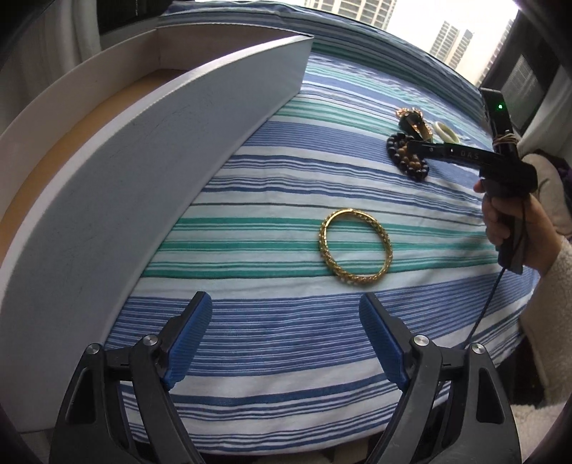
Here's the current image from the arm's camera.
The point at column 420, row 71 sits forty-seven centimetres from the camera.
Comparing the point at column 345, row 146 with the point at column 248, row 113, the object at greater depth is the point at column 345, row 146.
The vector from the point at column 149, row 237 to the point at column 216, row 125 has a length of ten centimetres.
The distance from the camera to the point at column 410, row 282 minus the distance to the point at column 149, row 237 comes out to four centimetres.
